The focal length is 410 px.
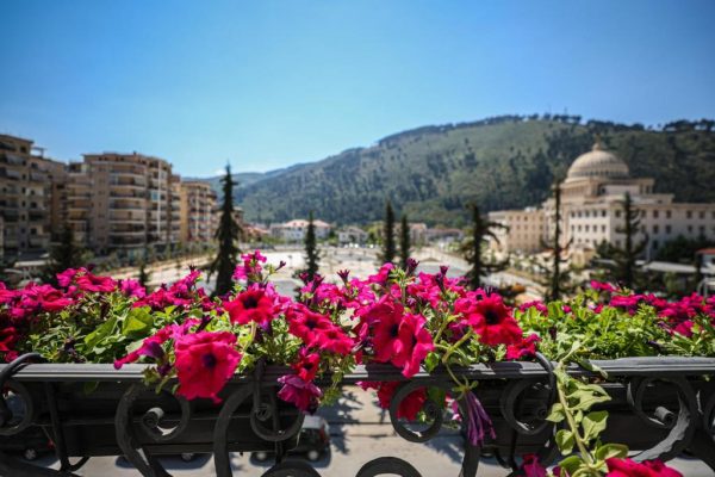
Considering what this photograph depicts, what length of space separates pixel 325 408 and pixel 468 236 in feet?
49.6

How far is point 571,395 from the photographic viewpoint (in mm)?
1353

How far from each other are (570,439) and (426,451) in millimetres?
9806

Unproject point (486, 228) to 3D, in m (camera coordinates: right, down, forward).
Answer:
(6.80, -0.53, 21.83)

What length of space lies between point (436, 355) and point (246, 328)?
2.36 feet

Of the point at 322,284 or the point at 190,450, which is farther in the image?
the point at 322,284

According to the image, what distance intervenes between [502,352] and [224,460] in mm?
1048

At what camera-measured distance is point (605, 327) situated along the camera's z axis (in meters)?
1.90

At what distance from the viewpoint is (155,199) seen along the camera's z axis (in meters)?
74.1

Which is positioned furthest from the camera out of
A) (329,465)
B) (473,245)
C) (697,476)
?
(473,245)

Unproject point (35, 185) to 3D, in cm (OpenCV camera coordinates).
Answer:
(-4728, -778, 6084)

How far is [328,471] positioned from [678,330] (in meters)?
8.54

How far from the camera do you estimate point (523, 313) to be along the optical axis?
2172mm

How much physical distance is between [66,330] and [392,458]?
1.47 metres

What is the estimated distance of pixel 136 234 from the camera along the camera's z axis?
6994cm

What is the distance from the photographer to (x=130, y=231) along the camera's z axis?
227ft

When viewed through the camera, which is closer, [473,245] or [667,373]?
[667,373]

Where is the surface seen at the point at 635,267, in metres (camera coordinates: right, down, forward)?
(19.50, 2.05, 29.06)

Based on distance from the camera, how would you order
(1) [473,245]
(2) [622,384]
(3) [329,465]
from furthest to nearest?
1. (1) [473,245]
2. (3) [329,465]
3. (2) [622,384]

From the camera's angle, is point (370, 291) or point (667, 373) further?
point (370, 291)

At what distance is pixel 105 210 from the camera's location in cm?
6744

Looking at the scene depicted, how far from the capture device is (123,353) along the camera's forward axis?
5.33 feet

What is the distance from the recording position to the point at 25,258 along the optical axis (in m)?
53.2
